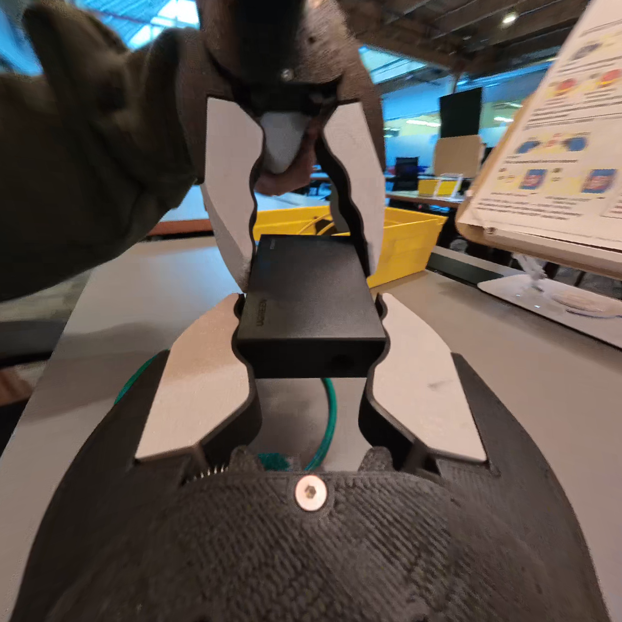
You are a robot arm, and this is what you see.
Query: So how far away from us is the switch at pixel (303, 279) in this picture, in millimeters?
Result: 117mm
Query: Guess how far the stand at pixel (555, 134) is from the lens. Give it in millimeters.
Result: 337mm
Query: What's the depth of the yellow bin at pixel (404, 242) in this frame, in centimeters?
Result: 42cm
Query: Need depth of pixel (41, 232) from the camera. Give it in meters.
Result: 0.19m
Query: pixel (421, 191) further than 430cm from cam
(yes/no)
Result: No
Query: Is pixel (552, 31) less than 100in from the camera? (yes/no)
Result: No
